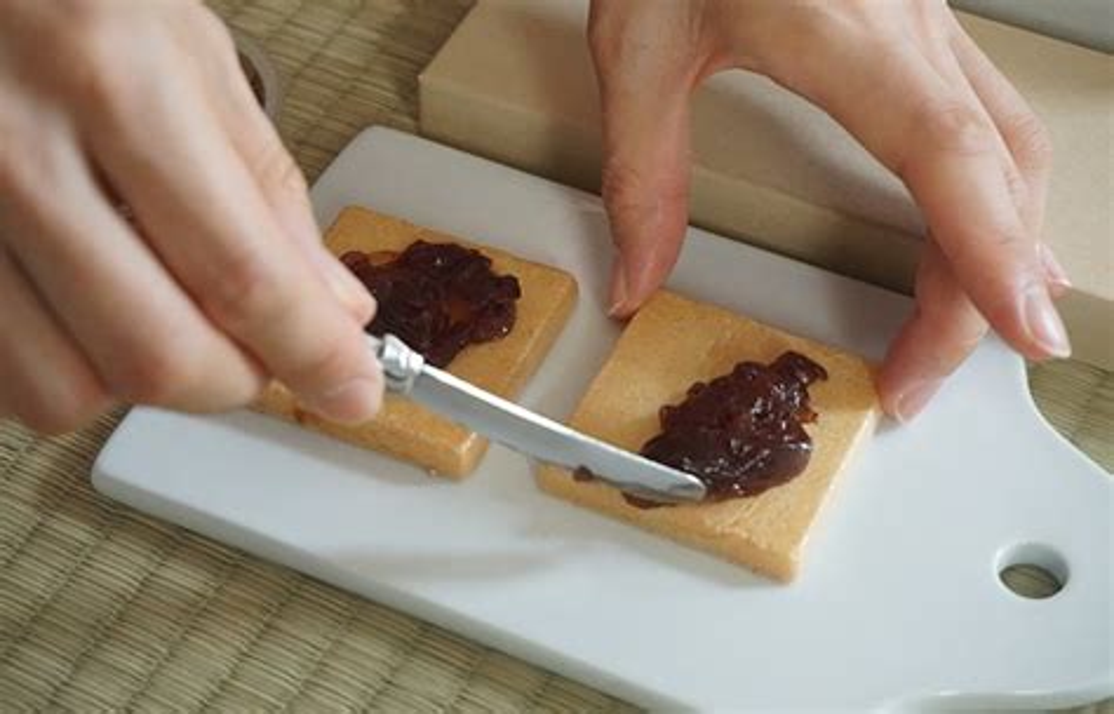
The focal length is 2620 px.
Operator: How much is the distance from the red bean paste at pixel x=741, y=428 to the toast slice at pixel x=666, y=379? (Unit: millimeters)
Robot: 30 mm.
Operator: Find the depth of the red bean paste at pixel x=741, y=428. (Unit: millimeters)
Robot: 595 mm.
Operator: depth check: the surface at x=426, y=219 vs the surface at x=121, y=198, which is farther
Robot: The surface at x=426, y=219.
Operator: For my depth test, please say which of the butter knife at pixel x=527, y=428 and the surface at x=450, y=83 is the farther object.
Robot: The surface at x=450, y=83.
